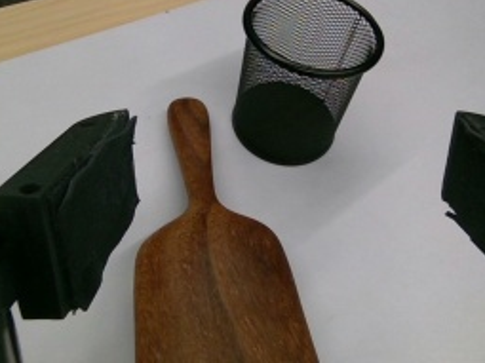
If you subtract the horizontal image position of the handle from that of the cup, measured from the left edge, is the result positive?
yes
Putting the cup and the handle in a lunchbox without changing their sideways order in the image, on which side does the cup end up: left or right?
right
